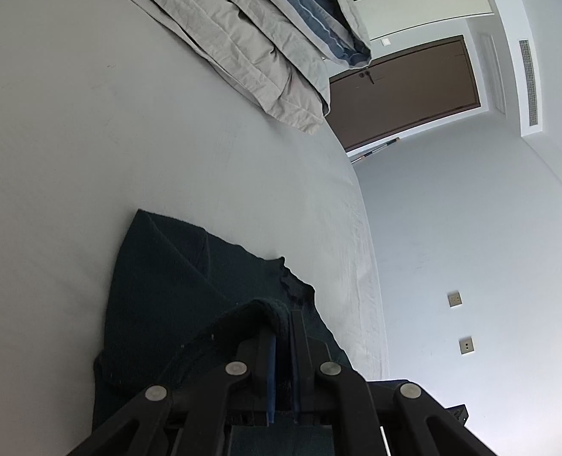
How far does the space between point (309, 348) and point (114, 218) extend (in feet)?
0.654

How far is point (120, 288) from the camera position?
0.574 ft

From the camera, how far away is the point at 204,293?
24.6cm

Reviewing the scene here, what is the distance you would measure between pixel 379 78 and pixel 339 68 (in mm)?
423

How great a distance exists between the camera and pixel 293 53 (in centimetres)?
48.0

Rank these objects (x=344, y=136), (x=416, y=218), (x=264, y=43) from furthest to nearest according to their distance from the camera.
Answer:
(x=344, y=136)
(x=416, y=218)
(x=264, y=43)

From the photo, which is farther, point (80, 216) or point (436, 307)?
point (436, 307)

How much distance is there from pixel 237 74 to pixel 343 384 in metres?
0.543

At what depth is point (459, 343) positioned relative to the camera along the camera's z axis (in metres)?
1.240

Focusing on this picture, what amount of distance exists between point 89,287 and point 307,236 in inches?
17.81

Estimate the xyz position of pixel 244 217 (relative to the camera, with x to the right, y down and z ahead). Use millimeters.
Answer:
(-53, -16, 381)

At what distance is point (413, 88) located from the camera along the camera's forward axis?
2191 millimetres

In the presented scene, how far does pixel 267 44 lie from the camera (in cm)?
45.6

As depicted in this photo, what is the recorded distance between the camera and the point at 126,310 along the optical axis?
0.565 ft

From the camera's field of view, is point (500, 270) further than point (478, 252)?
No

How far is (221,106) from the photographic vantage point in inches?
16.74

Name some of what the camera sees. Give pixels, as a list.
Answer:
- white bed (44, 145)

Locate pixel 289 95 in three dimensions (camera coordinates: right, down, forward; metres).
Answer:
(0.021, -0.300, 0.539)
